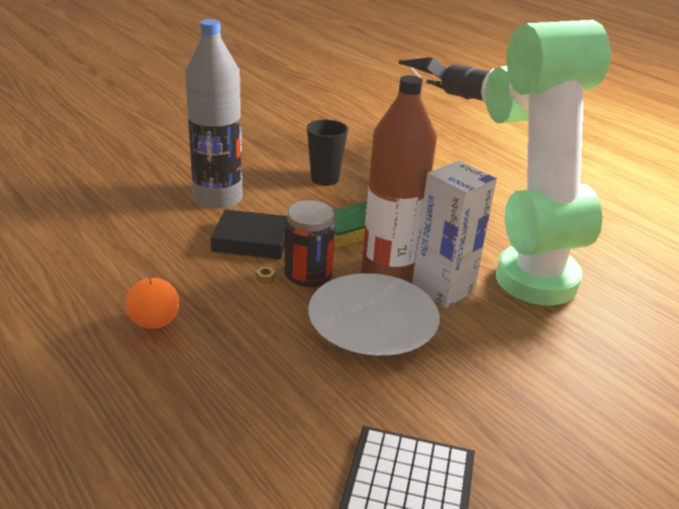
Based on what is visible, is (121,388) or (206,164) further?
(206,164)

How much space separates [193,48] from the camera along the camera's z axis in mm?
1960

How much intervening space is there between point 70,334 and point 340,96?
0.969m

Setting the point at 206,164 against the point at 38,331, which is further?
the point at 206,164

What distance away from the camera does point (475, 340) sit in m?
1.010

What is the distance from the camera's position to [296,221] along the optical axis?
3.385 ft

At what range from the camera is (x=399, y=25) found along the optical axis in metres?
2.228

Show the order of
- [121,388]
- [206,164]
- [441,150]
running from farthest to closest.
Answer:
[441,150], [206,164], [121,388]

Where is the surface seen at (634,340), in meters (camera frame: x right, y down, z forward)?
(0.411, 0.121, 1.030)

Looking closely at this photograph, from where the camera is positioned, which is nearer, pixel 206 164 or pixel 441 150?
pixel 206 164

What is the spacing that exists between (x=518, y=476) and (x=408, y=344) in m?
0.226

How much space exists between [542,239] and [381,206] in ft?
0.747

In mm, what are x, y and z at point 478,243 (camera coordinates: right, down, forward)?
(198, -15, 1045)

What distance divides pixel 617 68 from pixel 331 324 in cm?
138.6

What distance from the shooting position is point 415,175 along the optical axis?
39.28 inches

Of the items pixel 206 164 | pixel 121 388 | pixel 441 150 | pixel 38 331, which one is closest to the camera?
pixel 121 388

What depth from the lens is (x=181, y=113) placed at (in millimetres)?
1599

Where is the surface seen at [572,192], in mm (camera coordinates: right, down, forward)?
(326, -87, 1029)

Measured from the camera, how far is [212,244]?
1147 mm

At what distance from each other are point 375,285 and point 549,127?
32.9cm

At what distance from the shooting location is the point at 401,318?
3.397 feet

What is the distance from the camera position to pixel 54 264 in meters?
1.105

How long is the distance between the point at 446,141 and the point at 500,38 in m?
0.778
